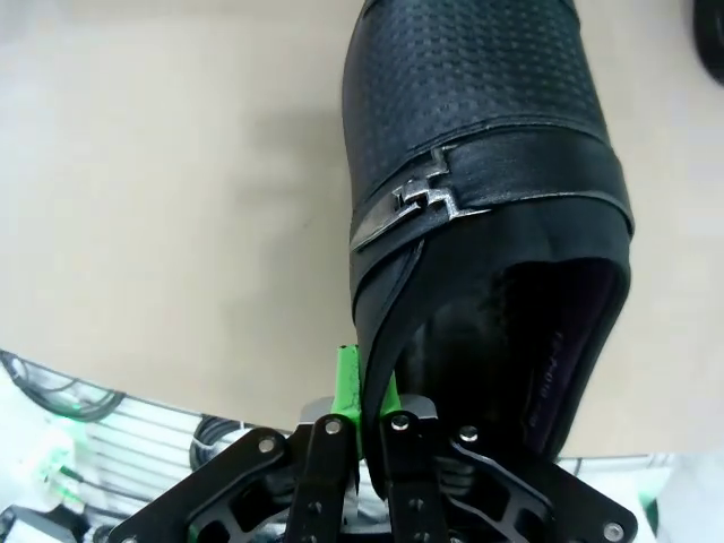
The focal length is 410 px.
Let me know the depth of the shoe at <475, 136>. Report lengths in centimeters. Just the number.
9.9
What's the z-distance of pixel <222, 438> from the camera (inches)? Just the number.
15.9
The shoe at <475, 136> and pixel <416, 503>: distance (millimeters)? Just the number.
88
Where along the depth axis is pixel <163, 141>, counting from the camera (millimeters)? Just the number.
195
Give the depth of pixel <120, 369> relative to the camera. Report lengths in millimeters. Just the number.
235
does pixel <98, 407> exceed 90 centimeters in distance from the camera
no
